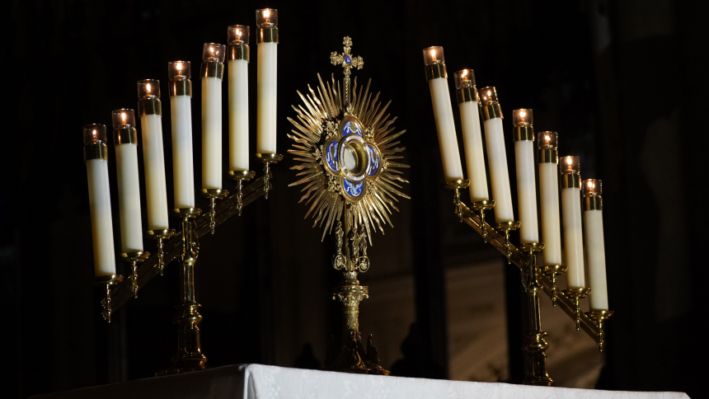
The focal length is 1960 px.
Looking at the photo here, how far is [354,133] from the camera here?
573 centimetres

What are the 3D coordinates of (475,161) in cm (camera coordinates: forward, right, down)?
(565, 35, -11)

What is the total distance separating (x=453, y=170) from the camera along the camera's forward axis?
5594 millimetres

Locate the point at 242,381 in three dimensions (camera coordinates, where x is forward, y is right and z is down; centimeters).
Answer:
(331, -19, 31)

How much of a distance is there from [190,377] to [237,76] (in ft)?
4.86

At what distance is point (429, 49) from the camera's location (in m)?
5.78

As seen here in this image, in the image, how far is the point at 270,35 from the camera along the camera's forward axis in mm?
5102

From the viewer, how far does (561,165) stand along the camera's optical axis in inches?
235

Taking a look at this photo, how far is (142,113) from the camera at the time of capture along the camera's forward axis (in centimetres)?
461

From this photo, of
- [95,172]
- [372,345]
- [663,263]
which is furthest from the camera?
[663,263]

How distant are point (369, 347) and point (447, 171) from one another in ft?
1.80

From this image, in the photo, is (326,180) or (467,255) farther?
(467,255)

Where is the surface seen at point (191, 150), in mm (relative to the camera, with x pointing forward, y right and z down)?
(4590, -380, -115)

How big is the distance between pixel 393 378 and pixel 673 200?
11.7ft

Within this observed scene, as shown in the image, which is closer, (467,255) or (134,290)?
(134,290)

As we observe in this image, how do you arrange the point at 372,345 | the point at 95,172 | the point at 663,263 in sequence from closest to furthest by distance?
the point at 95,172 → the point at 372,345 → the point at 663,263

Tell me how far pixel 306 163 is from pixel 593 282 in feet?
3.12

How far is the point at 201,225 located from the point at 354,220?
106cm

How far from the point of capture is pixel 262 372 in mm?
3365

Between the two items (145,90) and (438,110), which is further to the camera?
(438,110)

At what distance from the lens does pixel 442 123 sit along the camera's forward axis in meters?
5.63

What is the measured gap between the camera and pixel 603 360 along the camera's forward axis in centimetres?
723

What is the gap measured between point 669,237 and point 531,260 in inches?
60.7
